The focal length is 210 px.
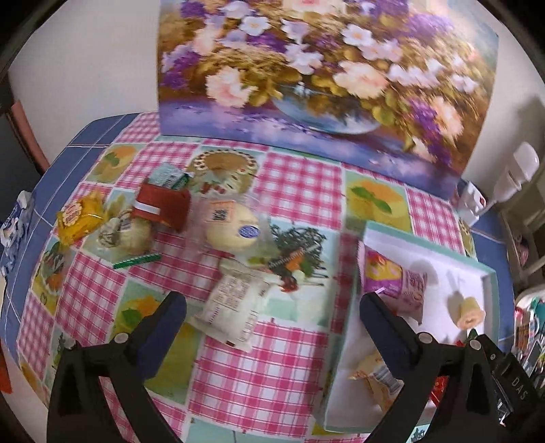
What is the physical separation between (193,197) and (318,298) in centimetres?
20.5

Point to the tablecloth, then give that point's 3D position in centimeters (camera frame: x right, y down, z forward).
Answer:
(259, 371), at (-1.2, 13.3, 17.0)

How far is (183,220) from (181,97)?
0.237m

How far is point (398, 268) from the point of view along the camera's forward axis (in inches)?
7.18

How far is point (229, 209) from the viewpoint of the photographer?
0.207 metres

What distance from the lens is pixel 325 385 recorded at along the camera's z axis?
163 mm

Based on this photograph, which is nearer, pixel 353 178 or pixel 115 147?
pixel 353 178

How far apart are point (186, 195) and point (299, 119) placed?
0.660 ft

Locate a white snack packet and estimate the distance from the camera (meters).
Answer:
(231, 308), 0.184 meters

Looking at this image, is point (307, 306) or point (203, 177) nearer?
point (307, 306)

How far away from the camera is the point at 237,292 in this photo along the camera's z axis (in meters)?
0.192

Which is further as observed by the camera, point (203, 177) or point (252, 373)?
point (203, 177)

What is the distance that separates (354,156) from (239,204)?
21.3 centimetres

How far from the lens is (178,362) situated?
168 millimetres

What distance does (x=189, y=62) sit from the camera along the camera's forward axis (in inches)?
9.37

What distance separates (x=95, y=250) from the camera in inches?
8.70

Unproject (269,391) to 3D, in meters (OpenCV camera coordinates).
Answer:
(-0.002, 0.151, 0.160)

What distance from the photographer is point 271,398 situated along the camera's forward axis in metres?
0.156

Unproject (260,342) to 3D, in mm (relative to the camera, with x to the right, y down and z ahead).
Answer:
(-11, 106, 185)
